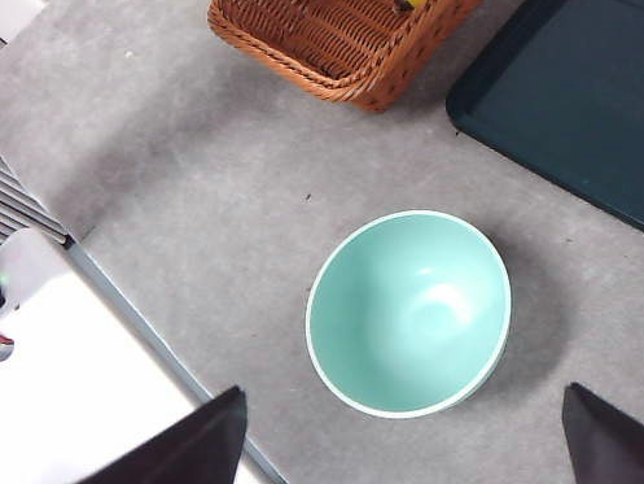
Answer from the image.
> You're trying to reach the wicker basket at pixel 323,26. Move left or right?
left
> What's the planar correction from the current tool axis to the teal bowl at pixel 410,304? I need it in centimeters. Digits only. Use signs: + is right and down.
[0.3, 9.1]
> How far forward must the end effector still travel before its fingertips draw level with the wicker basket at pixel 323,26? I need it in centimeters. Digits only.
43.2
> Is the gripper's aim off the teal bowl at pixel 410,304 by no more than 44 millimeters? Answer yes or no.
no
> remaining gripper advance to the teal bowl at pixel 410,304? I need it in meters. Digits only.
0.243
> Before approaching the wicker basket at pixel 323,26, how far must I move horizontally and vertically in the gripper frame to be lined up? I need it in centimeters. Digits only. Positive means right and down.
[-6.9, -8.0]
